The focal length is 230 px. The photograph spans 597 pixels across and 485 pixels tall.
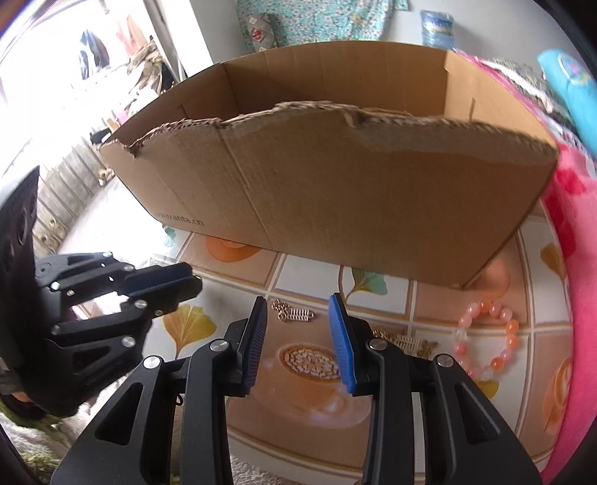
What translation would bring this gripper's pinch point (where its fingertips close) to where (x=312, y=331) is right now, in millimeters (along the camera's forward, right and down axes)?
(6, 10, 16)

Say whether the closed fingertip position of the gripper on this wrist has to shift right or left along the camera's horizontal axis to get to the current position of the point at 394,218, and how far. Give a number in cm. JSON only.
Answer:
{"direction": "right", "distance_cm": 4.4}

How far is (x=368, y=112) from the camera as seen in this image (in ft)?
0.199

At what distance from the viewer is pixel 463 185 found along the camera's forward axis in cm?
6.6

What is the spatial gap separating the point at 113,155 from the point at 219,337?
0.166 meters

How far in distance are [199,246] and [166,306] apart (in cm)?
7.8

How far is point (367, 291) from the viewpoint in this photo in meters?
0.142

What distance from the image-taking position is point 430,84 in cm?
17.8

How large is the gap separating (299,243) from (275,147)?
0.248 feet

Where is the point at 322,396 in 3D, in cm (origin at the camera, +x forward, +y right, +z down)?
(11.1, 1.6, 8.6)

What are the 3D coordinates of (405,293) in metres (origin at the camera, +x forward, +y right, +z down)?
(0.134, 0.071, 0.030)

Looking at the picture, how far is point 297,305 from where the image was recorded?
14.7cm

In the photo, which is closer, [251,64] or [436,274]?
[436,274]

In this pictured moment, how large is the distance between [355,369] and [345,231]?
71 millimetres

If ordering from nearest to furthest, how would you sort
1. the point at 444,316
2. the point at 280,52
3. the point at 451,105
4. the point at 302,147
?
the point at 302,147, the point at 444,316, the point at 451,105, the point at 280,52

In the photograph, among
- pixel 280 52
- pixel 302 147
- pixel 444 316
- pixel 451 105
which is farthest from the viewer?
pixel 280 52

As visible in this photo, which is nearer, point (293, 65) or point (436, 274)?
point (436, 274)

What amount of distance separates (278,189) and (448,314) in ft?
0.421

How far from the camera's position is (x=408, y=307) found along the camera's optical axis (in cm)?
12.9

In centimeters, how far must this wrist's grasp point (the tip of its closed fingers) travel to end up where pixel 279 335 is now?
2.4

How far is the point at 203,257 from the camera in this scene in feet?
0.613

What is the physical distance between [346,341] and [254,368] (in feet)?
0.125

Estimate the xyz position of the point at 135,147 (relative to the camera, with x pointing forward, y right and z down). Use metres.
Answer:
(0.112, -0.104, -0.065)

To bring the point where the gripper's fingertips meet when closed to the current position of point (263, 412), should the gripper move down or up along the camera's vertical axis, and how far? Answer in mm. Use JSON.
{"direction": "down", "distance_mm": 63}

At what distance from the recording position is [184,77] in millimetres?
1286

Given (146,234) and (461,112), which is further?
(146,234)

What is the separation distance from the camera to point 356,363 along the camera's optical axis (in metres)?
0.073
